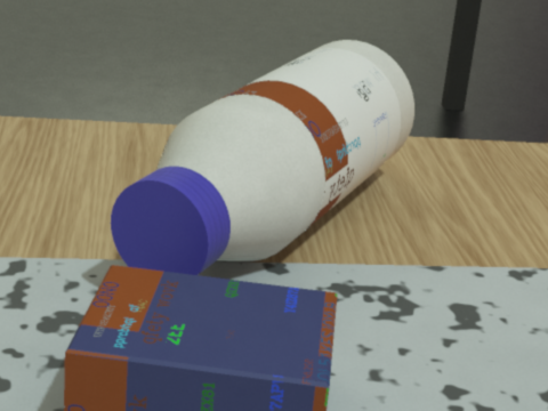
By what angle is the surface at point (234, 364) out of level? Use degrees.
1

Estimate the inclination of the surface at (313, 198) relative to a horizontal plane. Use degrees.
90

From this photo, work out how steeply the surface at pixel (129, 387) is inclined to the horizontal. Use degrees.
90

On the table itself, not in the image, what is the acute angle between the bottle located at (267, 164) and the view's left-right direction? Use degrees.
65

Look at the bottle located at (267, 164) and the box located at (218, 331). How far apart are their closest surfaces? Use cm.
1.7

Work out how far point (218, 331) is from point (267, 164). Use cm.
7.6

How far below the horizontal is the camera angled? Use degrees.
23

